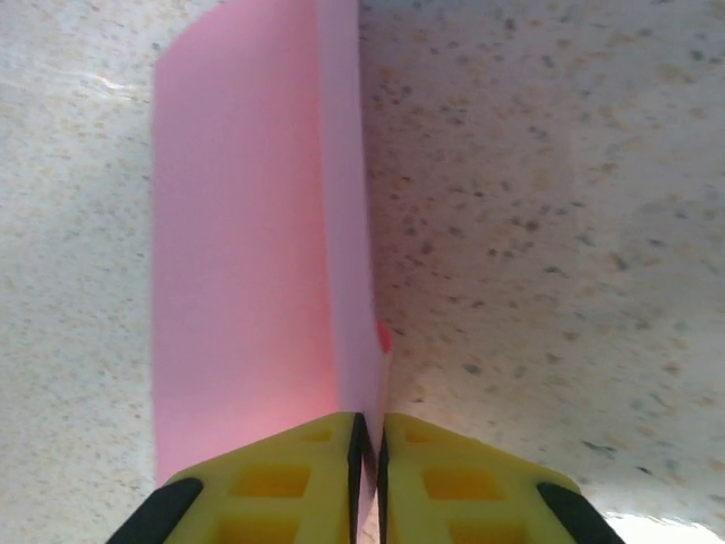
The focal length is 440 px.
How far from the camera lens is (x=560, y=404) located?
107mm

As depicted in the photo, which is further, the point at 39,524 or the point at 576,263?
the point at 39,524

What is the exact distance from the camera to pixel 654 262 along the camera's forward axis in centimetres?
9.4

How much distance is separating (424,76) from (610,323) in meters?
0.080

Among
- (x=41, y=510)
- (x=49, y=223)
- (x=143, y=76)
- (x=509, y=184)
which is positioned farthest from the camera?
(x=41, y=510)

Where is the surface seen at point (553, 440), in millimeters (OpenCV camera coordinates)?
(47, 42, 108)

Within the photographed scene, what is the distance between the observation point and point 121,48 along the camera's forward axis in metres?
0.210

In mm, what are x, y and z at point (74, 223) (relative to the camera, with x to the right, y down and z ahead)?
(-163, -27, 247)

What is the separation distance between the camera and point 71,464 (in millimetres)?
265

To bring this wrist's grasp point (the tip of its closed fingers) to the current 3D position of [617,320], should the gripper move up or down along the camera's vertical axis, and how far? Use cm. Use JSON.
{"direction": "up", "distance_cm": 2.3}

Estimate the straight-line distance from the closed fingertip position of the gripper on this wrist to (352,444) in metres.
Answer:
0.018

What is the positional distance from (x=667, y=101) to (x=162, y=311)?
19.8 cm

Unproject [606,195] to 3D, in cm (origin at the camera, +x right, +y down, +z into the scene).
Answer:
(5.5, -1.7, 9.9)

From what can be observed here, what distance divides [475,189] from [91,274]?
217 millimetres

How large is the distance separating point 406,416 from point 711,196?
76 millimetres

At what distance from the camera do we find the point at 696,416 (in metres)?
0.092

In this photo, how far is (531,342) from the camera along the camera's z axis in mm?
110

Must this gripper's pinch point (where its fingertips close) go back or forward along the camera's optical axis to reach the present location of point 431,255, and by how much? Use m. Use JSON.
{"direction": "forward", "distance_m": 0.031}

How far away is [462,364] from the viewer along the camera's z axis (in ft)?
0.395

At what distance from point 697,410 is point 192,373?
175 millimetres

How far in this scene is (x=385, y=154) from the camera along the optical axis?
13.0cm

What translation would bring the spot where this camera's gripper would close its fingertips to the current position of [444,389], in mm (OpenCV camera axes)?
(22, -1, 31)

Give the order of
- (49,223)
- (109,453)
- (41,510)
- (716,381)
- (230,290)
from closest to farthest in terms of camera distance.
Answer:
(716,381)
(230,290)
(109,453)
(49,223)
(41,510)

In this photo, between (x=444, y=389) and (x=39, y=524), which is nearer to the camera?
(x=444, y=389)

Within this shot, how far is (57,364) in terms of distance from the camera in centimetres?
26.9

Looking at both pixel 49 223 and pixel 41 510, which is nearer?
pixel 49 223
